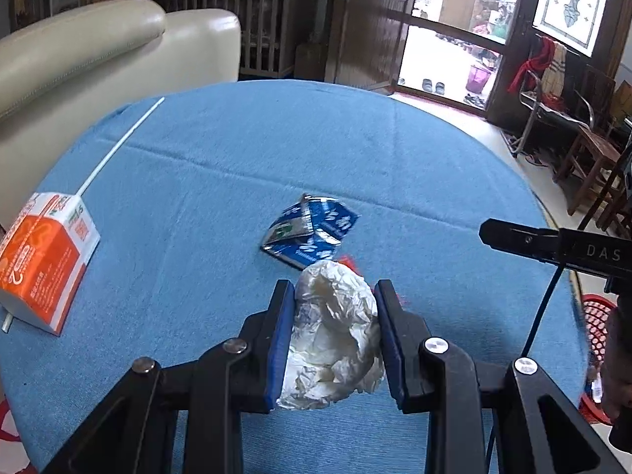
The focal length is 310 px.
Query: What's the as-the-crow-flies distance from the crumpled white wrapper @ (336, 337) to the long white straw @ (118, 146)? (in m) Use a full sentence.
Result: The distance of the crumpled white wrapper @ (336, 337) from the long white straw @ (118, 146) is about 0.52 m.
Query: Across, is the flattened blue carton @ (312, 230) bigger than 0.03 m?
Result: Yep
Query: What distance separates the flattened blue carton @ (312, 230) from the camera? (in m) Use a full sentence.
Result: The distance between the lens and the flattened blue carton @ (312, 230) is 0.31 m.
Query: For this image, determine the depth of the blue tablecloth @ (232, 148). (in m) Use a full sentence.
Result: The blue tablecloth @ (232, 148) appears at a camera distance of 0.45 m.
